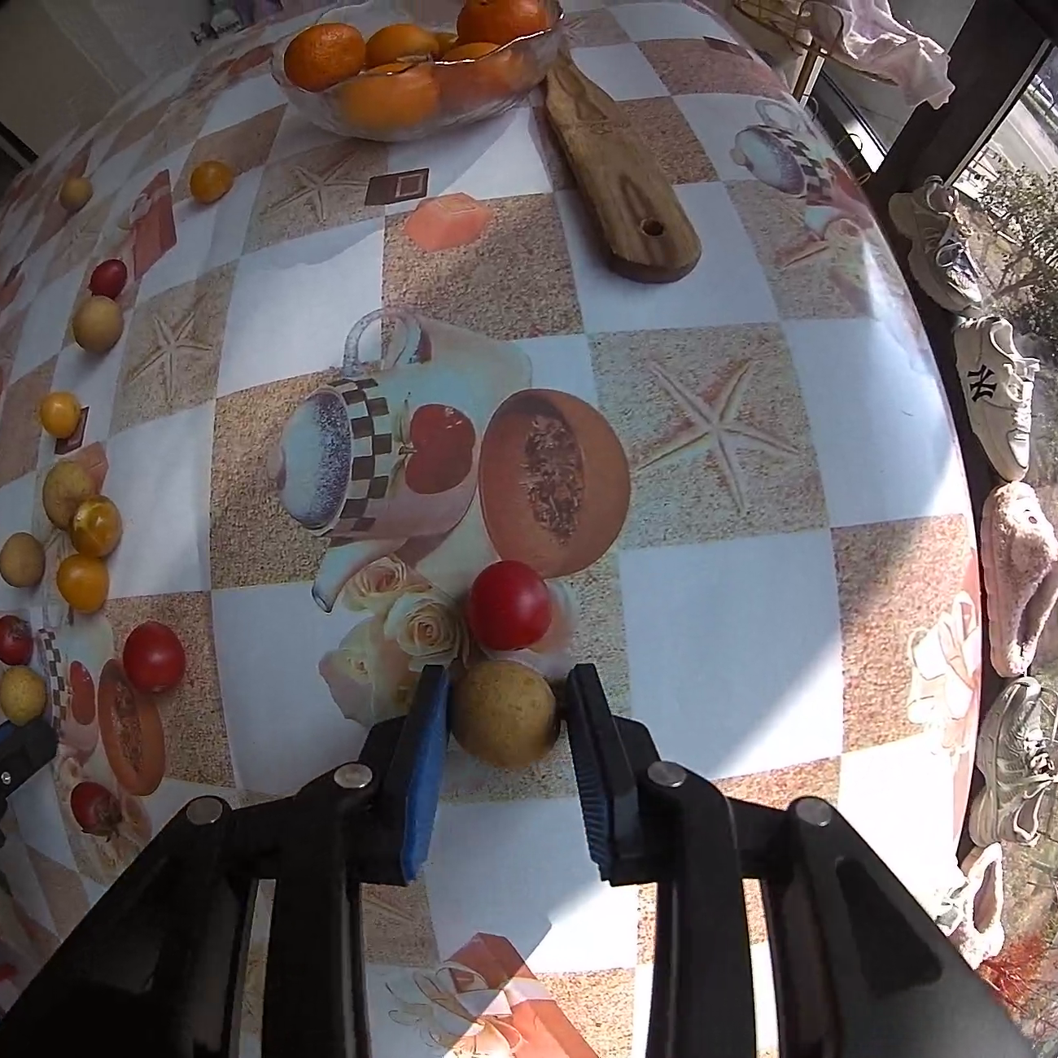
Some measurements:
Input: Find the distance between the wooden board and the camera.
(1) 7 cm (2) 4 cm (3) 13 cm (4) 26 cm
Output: 3
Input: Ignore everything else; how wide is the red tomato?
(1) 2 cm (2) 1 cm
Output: 1
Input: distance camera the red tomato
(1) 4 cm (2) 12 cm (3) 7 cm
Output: 2
